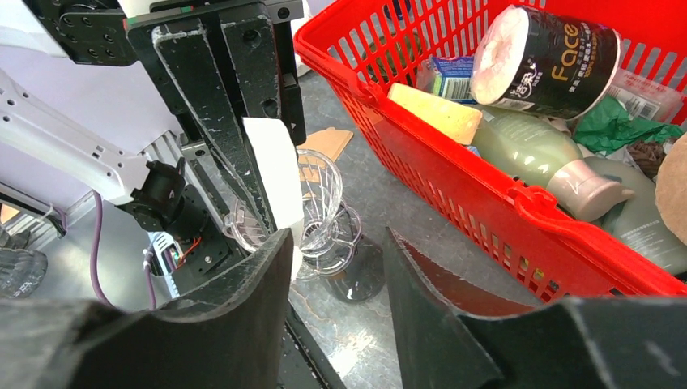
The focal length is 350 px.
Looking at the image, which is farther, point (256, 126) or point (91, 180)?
point (91, 180)

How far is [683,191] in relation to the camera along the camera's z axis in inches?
10.63

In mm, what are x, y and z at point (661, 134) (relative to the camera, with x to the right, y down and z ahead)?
(337, -64, 365)

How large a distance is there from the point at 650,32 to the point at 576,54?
10.6cm

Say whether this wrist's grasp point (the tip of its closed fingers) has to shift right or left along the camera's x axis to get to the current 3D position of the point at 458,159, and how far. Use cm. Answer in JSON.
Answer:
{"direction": "right", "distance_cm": 8.0}

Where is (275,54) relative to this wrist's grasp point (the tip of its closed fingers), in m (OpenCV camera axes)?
(-0.029, -0.082, 0.009)

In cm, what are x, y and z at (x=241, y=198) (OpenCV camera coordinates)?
(-6.1, 0.2, 21.2)

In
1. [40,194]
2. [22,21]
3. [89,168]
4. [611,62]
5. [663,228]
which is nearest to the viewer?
[22,21]

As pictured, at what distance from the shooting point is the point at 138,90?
2.358 ft

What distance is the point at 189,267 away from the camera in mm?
554

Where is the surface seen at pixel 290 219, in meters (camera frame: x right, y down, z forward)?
(-0.027, 0.012, 0.180)

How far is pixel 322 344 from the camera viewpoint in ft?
1.425

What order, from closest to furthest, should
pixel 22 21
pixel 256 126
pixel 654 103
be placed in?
pixel 256 126 → pixel 22 21 → pixel 654 103

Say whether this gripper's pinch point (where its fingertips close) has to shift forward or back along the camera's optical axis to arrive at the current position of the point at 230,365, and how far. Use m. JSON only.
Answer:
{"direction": "back", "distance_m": 0.090}

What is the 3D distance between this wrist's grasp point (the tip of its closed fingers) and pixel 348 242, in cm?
19.1

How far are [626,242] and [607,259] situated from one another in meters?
0.211

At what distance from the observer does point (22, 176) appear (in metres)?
0.671

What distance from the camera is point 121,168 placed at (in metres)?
0.450

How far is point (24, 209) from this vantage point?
692 millimetres

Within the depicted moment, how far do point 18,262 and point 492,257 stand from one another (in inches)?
32.43

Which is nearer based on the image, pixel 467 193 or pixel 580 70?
pixel 467 193

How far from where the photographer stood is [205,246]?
56.4 cm

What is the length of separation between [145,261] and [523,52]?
0.628 m

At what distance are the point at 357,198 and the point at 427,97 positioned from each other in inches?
8.47

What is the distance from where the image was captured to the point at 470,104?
0.452 meters

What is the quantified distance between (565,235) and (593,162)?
25.7 centimetres

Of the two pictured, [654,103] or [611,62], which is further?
[654,103]
